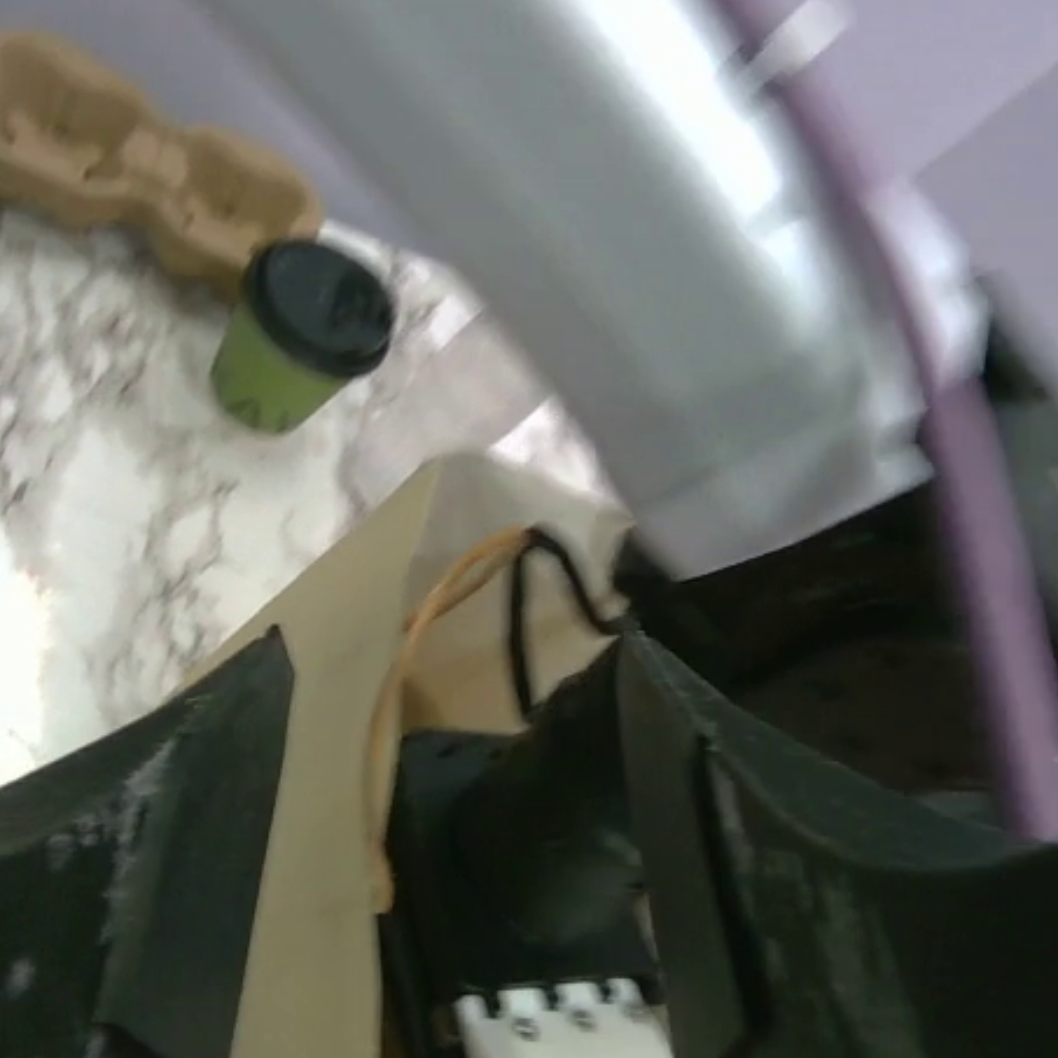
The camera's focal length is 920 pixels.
For my lab report, what is the width of the round black lid? Use centimeters. Answer: 8.8 centimetres
Given the brown paper bag and the round black lid, return the one closer to the camera. Answer: the brown paper bag
